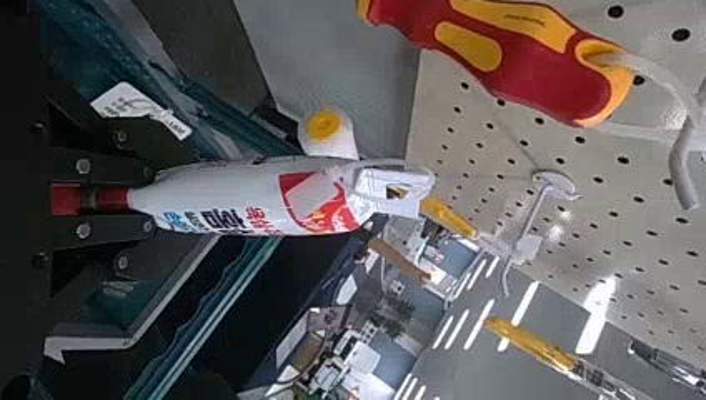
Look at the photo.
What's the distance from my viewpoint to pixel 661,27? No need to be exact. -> 16 cm
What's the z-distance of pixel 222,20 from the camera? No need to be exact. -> 43 cm
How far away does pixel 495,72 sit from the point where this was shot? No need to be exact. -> 12 cm
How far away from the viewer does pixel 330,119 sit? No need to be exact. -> 28 cm
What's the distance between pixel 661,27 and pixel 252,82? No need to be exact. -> 47 cm
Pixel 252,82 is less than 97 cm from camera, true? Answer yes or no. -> yes
